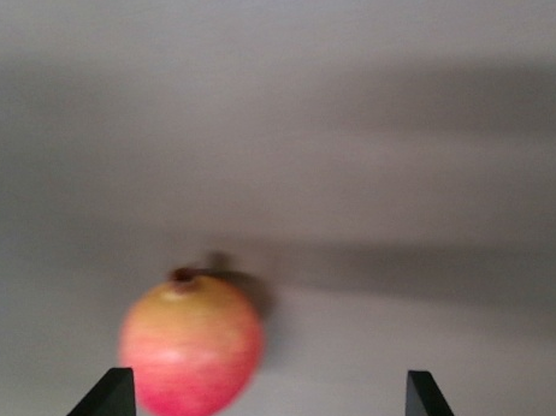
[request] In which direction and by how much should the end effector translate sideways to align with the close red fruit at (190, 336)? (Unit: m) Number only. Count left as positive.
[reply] 0.044
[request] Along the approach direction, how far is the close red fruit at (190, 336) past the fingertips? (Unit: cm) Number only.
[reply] 6.1
